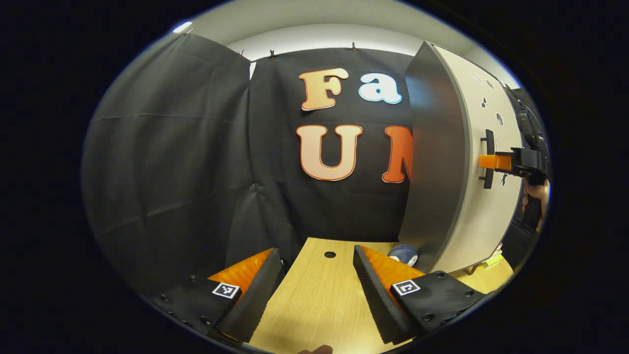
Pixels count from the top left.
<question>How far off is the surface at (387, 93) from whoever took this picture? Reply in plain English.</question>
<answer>The depth at the surface at (387, 93) is 0.667 metres.</answer>
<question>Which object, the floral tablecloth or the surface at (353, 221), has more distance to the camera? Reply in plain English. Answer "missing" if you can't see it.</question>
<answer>missing</answer>
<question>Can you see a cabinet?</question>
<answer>Yep</answer>
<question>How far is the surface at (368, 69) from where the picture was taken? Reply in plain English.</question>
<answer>The surface at (368, 69) lies at roughly 0.655 metres from the camera.</answer>
